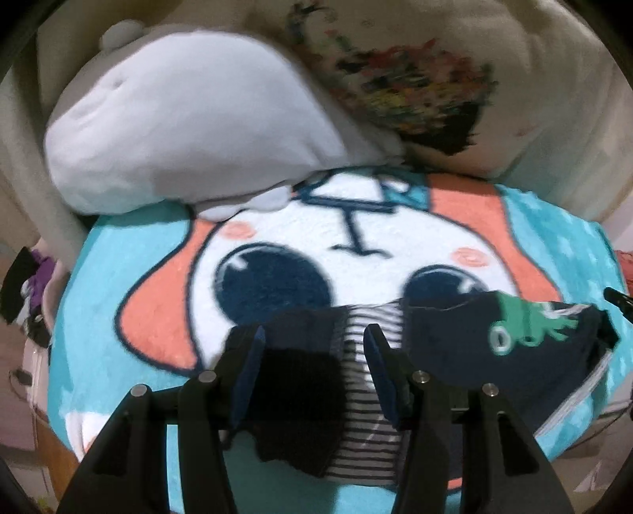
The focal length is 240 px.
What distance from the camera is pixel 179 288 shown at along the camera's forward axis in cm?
20.4

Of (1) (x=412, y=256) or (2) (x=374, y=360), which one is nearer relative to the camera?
(2) (x=374, y=360)

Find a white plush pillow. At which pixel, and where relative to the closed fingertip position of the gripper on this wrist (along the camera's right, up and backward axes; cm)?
[190, 130], offset (-10.1, 14.5, -2.9)

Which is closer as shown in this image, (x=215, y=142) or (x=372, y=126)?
(x=215, y=142)

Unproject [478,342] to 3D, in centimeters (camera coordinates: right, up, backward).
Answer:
(14.2, -6.8, -16.7)

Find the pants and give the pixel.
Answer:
[455,340]

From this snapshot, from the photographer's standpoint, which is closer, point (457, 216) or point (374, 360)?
point (374, 360)

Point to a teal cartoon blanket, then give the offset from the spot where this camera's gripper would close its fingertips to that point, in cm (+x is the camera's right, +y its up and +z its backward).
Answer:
[119, 356], offset (-18.6, -5.4, -3.5)

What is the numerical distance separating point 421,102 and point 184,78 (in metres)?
0.208

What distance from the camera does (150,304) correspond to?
193 millimetres

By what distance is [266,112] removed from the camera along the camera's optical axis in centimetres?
17.3

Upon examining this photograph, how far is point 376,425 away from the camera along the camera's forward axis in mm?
127

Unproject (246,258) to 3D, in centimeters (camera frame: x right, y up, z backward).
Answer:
(-6.3, 0.5, -22.4)

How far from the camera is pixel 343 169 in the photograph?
27.5 centimetres

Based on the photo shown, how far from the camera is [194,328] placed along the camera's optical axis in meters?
0.187

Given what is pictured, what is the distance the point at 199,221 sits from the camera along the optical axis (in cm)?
24.4

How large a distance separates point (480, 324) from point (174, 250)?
306mm

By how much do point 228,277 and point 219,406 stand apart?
0.161 meters

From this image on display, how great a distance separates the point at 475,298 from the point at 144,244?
351 mm

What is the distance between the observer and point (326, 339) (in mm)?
152
